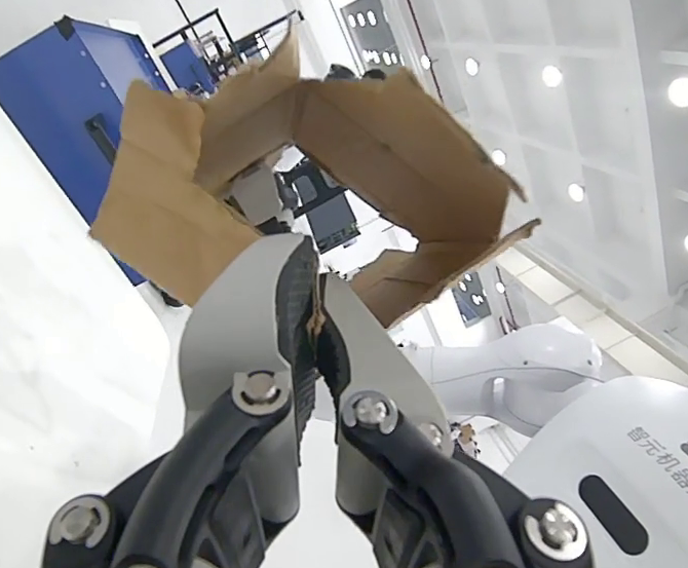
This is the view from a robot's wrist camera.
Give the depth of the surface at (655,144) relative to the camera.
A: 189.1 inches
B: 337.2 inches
A
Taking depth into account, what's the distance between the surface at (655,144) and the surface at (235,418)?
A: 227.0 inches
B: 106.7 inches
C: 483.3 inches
A
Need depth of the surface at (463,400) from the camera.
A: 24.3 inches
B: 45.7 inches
A
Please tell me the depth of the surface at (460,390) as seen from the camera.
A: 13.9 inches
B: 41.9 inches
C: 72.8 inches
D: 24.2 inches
D
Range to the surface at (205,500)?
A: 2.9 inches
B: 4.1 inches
A
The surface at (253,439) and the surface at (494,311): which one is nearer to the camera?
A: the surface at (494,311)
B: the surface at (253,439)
B
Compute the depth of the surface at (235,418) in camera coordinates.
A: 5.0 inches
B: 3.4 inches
B
